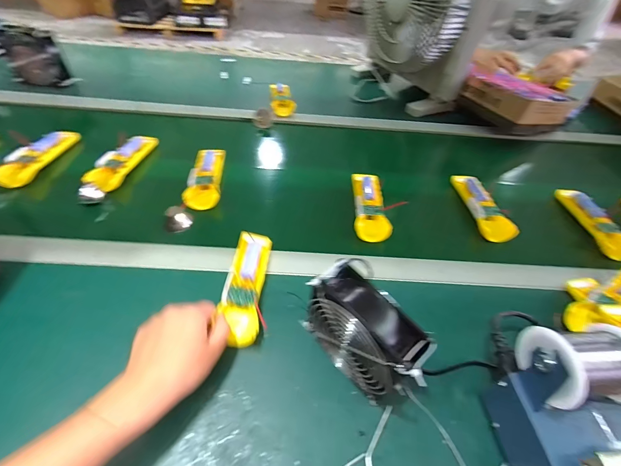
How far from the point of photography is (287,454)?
312 mm

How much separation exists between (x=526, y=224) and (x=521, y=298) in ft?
1.044

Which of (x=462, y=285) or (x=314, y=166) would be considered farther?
(x=314, y=166)

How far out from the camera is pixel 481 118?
28.97 inches

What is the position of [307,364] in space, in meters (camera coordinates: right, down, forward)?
(-0.003, 0.157, 0.374)

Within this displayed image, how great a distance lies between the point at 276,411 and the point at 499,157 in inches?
31.84

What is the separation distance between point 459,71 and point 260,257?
651mm

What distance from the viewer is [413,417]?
0.337m

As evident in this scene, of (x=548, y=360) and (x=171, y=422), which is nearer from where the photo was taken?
(x=548, y=360)

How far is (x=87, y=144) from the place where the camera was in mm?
871

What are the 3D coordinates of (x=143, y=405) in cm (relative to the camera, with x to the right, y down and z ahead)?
(-14.4, 14.9, 26.9)

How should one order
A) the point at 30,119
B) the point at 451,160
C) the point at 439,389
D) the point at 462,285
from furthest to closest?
the point at 30,119
the point at 451,160
the point at 462,285
the point at 439,389

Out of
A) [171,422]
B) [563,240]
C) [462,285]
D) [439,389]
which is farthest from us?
[563,240]

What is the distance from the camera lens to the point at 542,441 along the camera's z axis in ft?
0.885

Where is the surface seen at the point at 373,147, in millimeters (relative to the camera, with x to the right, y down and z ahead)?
(200, -272, 985)

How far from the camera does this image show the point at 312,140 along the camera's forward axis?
38.95 inches

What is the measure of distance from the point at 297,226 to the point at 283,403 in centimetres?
72.2

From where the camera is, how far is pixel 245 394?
34.8cm

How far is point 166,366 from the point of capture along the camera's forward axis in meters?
0.291

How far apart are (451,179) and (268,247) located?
1.349ft

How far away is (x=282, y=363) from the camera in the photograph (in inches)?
14.70

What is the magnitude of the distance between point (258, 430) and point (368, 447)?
11.5 cm

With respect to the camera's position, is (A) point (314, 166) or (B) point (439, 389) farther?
(A) point (314, 166)
